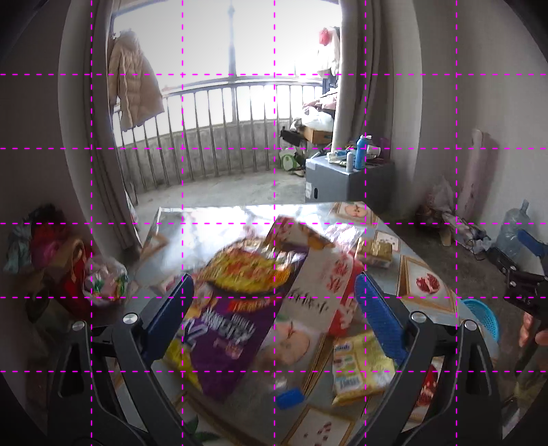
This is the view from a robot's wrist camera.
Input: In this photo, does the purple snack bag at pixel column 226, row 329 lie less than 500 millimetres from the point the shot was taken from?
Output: yes
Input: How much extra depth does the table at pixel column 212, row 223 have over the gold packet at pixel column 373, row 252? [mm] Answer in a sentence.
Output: The camera's distance to the table at pixel column 212, row 223 is greater than its distance to the gold packet at pixel column 373, row 252 by 168 millimetres.
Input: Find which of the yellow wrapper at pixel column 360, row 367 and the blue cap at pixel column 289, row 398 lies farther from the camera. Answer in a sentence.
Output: From the camera's viewpoint, the farther of the yellow wrapper at pixel column 360, row 367 and the blue cap at pixel column 289, row 398 is the yellow wrapper.
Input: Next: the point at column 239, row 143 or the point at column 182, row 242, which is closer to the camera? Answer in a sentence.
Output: Of the point at column 239, row 143 and the point at column 182, row 242, the shallower in depth is the point at column 182, row 242.
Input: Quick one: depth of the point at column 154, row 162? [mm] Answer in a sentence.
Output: The point at column 154, row 162 is at a depth of 1991 millimetres.
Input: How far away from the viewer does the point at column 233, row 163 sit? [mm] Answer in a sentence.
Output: The distance between the lens and the point at column 233, row 163 is 2295 millimetres.
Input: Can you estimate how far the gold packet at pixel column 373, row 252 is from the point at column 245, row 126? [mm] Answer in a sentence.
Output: The estimated distance from the gold packet at pixel column 373, row 252 to the point at column 245, row 126 is 2127 millimetres.
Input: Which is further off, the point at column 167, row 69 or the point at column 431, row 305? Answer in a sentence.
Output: Comparing the point at column 167, row 69 with the point at column 431, row 305, the object at greater depth is the point at column 167, row 69.
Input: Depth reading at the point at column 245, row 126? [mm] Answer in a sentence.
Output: The picture puts the point at column 245, row 126 at a depth of 2135 millimetres.
